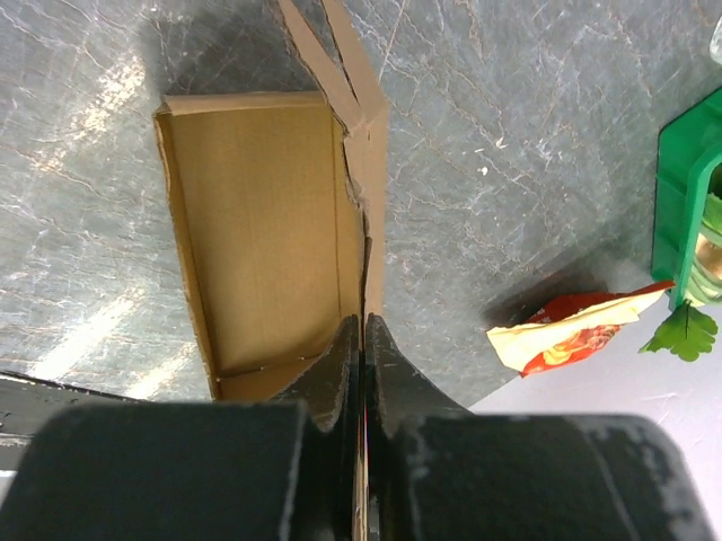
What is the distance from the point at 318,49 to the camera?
22.9cm

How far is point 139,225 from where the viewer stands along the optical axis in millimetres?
263

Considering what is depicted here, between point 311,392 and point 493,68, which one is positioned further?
point 493,68

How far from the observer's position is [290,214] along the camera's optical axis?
27.4 cm

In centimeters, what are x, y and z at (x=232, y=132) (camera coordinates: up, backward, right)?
(7.5, -23.6, -7.2)

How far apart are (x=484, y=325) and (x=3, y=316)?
1.533 feet

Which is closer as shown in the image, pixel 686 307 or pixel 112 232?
pixel 112 232

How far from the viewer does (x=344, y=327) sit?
0.436 ft

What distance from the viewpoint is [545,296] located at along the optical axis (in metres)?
0.566

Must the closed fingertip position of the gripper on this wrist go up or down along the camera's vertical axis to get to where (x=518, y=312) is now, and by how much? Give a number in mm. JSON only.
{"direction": "down", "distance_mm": 34}

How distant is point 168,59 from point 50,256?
0.137 metres

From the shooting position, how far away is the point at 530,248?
0.462 metres

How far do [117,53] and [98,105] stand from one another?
0.090 feet

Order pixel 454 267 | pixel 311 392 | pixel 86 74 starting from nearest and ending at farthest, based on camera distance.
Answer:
pixel 311 392 < pixel 86 74 < pixel 454 267

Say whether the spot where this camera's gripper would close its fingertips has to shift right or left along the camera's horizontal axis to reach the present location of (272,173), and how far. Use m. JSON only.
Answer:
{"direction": "left", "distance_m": 0.053}

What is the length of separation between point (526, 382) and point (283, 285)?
60.5 centimetres

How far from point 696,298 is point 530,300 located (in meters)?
0.242

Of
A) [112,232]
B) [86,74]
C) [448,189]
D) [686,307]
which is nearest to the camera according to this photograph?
[86,74]

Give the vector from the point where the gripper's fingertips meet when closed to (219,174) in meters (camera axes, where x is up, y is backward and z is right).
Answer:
(0.074, -0.096, -0.080)

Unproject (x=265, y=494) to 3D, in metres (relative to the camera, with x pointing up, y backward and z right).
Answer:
(-0.015, -0.030, -0.007)

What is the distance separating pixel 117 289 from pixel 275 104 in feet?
0.538

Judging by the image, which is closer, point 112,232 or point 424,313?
point 112,232

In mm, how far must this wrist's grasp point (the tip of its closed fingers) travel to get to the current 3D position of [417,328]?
348

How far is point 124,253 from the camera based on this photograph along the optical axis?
272mm

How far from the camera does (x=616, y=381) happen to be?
0.709 m

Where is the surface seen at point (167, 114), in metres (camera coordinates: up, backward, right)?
(0.079, -0.220, -0.100)

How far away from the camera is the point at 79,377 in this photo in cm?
33.5
